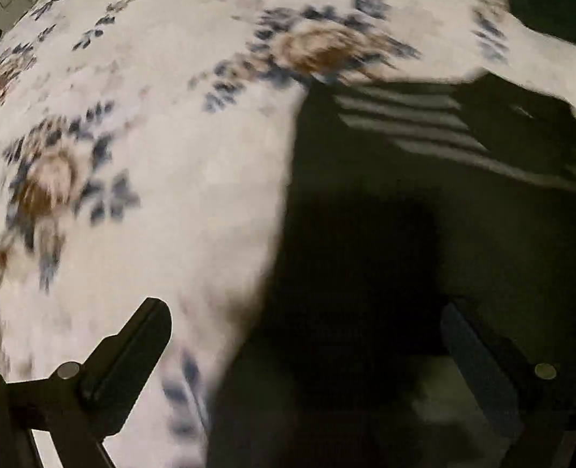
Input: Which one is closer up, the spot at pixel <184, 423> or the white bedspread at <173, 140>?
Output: The spot at pixel <184, 423>, I think.
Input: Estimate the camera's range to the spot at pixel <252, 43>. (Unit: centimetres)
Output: Approximately 32.3 cm.
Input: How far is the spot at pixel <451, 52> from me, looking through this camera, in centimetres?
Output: Depth: 30.8 cm.
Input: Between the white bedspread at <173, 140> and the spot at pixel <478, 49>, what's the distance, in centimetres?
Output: About 36.5 cm apart.
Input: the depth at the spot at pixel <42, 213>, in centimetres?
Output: I'd say 27.0 cm.
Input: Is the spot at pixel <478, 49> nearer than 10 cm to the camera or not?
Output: no
